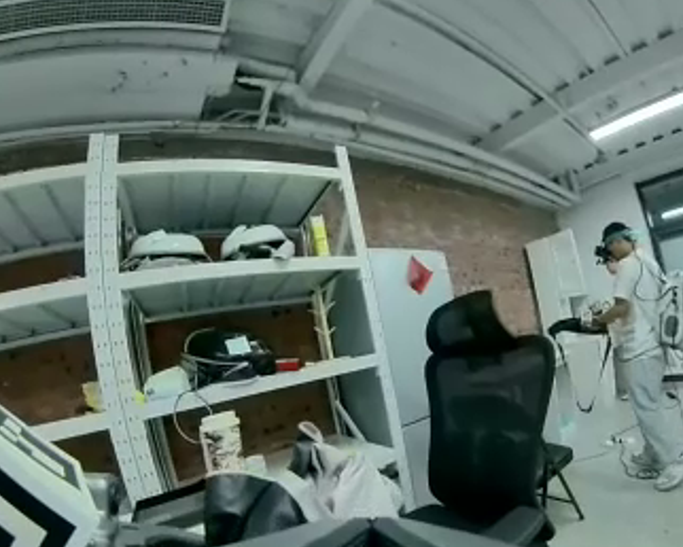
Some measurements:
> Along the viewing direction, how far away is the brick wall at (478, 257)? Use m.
2.809 metres
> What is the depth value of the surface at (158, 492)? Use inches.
30.6 inches
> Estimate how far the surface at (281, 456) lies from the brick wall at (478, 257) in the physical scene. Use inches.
92.9 inches
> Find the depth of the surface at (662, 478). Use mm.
961 millimetres
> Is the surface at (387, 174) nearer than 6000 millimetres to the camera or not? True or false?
True
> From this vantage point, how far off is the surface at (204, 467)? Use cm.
138.7 centimetres
